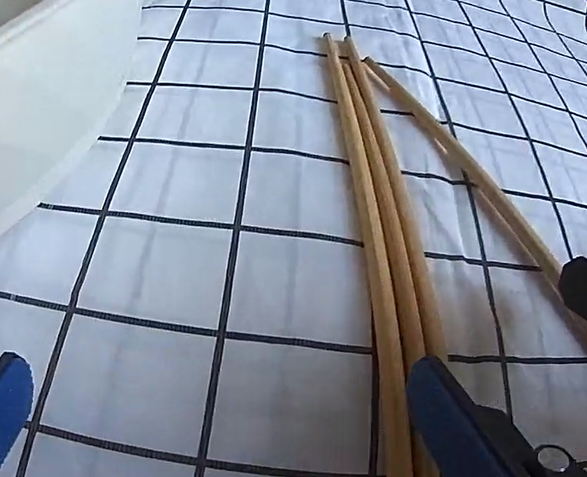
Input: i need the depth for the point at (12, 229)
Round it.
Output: Depth: 0.14 m.
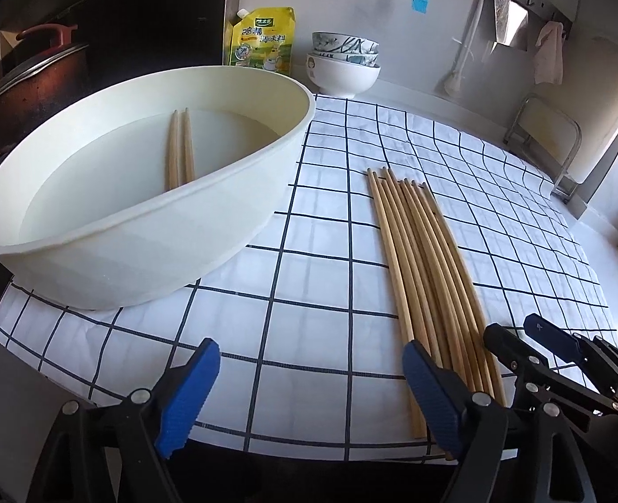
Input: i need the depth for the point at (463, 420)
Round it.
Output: Depth: 0.06 m.
